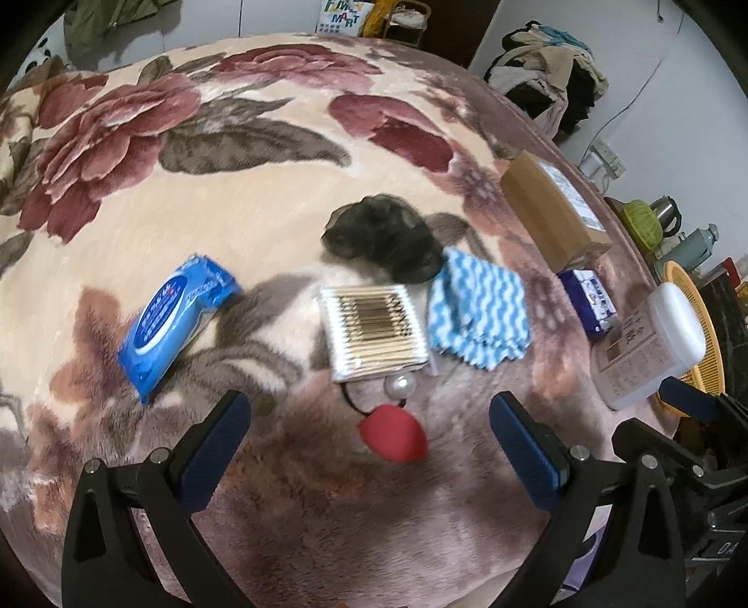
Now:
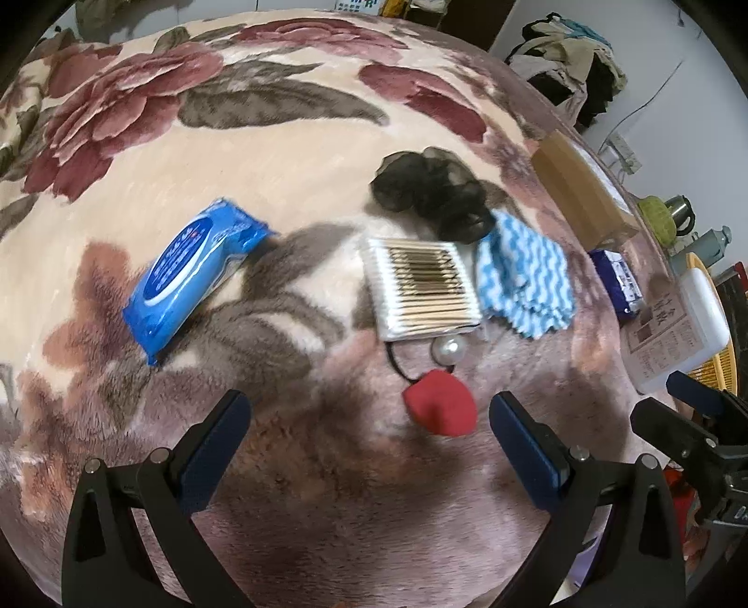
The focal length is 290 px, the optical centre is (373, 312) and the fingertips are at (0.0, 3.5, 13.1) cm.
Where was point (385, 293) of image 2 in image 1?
[334, 340]
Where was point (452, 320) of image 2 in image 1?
[398, 360]
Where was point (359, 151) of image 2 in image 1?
[320, 195]
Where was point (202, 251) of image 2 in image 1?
[179, 308]
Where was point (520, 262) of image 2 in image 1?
[466, 301]
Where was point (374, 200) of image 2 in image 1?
[328, 250]
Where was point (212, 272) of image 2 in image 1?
[189, 324]
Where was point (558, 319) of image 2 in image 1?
[513, 349]
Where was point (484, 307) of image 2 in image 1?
[432, 345]
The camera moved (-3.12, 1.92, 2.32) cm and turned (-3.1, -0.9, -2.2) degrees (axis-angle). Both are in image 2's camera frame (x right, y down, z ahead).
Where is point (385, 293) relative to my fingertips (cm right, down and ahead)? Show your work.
In image 1: (334, 340)
Lens distortion: small
Corrected for the turn = (334, 340) rotated by (3.1, 0.9, 2.2) degrees = (338, 323)
Parallax in x = 338 - 385 = -47 px
Pixels from centre = 338 - 373 = -35 px
Depth = (focal length * move right - pixels from centre * move ahead) / parallax = (290 * (-3.12) - (-35) * 2.32) / (-47) = (-904.8 - (-81.2)) / (-47) = -823.6 / (-47) = 17.5 cm
Right of the camera = (x - centre x) * depth / focal length = (385 - 373) * 17.5 / 290 = 0.7 cm
Down from the camera = (y - centre y) * depth / focal length = (293 - 312) * 17.5 / 290 = -1.1 cm
Offset = (right, down, depth) - fingertips = (0.7, -1.1, 17.5) - (0.0, 3.5, 13.1) = (0.7, -4.6, 4.4) cm
Between the fingers? no
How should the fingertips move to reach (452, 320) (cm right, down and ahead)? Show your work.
In image 1: (398, 360)
Lens distortion: small
Corrected for the turn = (398, 360) rotated by (3.1, 0.9, 2.2) degrees = (401, 345)
Parallax in x = 401 - 452 = -51 px
Pixels from centre = 401 - 373 = 28 px
Depth = (focal length * move right - pixels from centre * move ahead) / parallax = (290 * (-3.12) - 28 * 2.32) / (-51) = (-904.8 - 64.96) / (-51) = -969.76 / (-51) = 19.0 cm
Right of the camera ~ 5.4 cm
Down from the camera ~ 0.5 cm
Offset = (right, down, depth) - fingertips = (5.4, 0.5, 19.0) - (0.0, 3.5, 13.1) = (5.4, -3.0, 5.9) cm
Between the fingers? no
